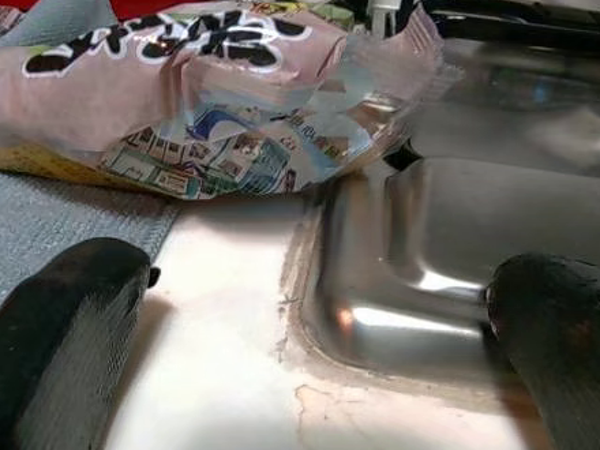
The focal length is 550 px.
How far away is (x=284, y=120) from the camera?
0.396 ft

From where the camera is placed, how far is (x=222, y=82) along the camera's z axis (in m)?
0.112

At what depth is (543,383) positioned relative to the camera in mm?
87

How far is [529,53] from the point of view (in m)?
0.340

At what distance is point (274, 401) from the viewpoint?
9.7cm

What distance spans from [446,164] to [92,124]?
0.087 metres

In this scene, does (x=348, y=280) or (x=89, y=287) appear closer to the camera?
(x=89, y=287)

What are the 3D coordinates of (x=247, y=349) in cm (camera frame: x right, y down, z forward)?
(-1.0, 2.4, 10.7)

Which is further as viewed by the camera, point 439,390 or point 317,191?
point 317,191

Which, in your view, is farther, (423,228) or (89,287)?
(423,228)

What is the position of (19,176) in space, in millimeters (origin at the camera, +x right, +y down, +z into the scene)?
(-74, -13, 143)

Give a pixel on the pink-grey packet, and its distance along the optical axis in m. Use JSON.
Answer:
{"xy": [172, 98], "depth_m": 0.113}

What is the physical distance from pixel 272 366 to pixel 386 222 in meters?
0.045

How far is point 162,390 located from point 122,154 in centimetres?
5.1

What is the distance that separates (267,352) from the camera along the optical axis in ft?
0.348

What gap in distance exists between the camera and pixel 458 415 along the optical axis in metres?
0.098

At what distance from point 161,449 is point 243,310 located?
34 mm

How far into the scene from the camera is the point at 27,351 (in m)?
0.061
